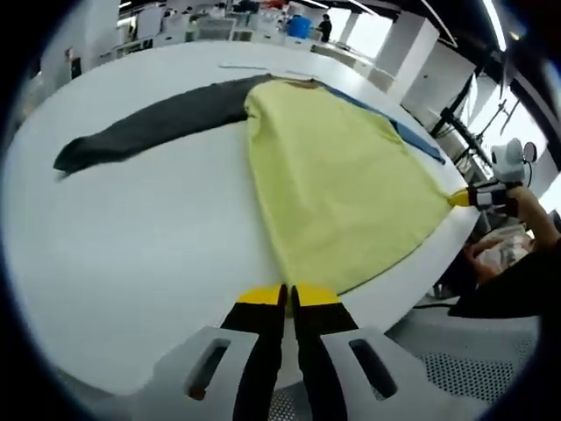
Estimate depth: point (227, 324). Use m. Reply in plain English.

Measured from the camera, point (227, 324) is 0.067 meters away.

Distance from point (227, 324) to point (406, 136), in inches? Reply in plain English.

Point (227, 324) lies at a distance from point (406, 136) of about 19.5 inches.

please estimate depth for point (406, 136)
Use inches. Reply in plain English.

Along the camera's viewing axis, point (406, 136) is 14.6 inches out.

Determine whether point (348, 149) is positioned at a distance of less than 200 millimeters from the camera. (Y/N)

N

